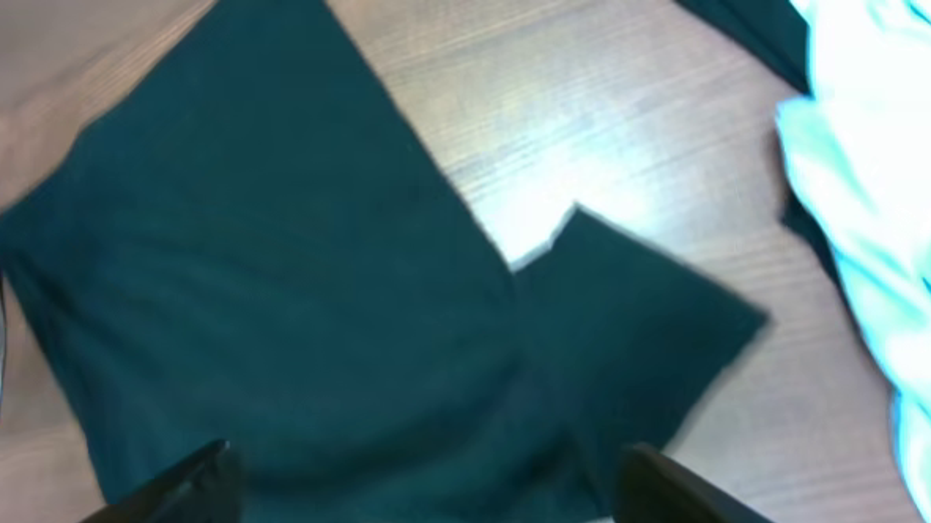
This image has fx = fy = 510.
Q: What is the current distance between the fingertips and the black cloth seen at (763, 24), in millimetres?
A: 395 millimeters
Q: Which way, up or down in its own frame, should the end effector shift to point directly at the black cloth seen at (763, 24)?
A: Up
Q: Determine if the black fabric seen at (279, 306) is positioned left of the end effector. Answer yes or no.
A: Yes
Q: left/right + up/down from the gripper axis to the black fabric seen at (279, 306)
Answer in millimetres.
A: Left 137 millimeters, down 143 millimeters
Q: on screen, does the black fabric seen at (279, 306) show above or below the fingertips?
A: Above
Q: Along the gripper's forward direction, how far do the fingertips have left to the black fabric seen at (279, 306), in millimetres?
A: 343 millimeters
